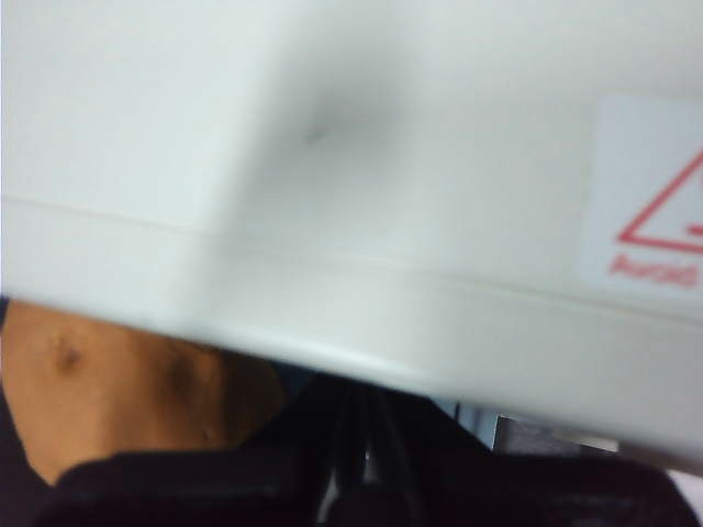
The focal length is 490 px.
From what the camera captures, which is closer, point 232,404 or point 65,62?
point 65,62

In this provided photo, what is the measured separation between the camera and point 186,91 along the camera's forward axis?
0.216ft

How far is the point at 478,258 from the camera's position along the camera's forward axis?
0.171ft

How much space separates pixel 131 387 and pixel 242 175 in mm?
72

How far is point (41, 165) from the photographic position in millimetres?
69

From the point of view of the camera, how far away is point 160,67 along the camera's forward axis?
0.07m

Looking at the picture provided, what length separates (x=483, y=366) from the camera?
51 millimetres

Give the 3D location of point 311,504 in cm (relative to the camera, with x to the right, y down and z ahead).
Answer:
(-0.7, 3.3, 6.7)

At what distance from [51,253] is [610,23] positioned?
0.07 meters

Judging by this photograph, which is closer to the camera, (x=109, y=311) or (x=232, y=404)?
(x=109, y=311)

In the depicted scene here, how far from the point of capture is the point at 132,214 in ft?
0.21

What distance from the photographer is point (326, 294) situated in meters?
0.06

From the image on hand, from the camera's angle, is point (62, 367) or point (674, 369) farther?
point (62, 367)

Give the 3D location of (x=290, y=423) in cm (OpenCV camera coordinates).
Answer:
(-1.3, 2.9, 8.9)

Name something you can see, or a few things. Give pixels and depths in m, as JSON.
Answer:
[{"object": "potato", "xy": [122, 396], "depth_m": 0.109}]

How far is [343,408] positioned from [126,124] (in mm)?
64

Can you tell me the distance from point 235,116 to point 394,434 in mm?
58

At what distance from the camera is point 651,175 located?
0.05 m
